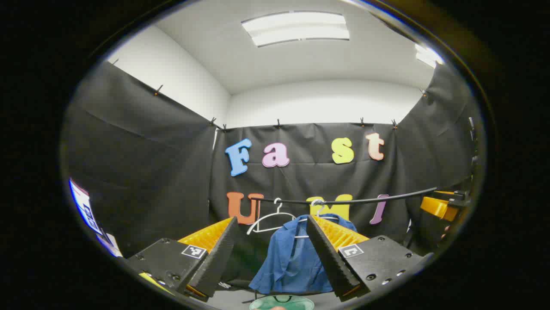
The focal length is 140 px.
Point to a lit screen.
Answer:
(84, 208)

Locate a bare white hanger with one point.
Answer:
[270,220]

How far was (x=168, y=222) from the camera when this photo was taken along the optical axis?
564 millimetres

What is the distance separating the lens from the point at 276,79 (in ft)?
6.668

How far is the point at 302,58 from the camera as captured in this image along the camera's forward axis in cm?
151.9

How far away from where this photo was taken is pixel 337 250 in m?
0.072

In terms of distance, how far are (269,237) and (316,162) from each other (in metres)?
0.699

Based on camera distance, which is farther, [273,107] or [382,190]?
[273,107]

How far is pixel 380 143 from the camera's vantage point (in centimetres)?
85.6

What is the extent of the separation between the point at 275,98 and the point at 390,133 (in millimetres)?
1776

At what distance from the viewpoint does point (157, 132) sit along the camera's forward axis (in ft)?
2.059

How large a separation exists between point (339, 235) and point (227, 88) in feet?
9.413

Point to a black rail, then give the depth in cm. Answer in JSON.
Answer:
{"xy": [365, 200], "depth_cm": 36.9}

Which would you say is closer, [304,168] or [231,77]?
[304,168]

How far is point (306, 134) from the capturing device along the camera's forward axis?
41.99 inches

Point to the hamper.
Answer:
(281,302)

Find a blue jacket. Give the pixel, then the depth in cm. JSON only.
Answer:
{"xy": [292, 258], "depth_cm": 38.8}

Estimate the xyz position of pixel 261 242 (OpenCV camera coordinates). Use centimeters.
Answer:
(-8.9, 68.7, 80.9)

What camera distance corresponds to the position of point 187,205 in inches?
29.73

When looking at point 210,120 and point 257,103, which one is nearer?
point 210,120

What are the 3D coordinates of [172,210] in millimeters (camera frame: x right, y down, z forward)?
(-643, 379, 632)

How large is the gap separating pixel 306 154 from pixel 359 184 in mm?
472
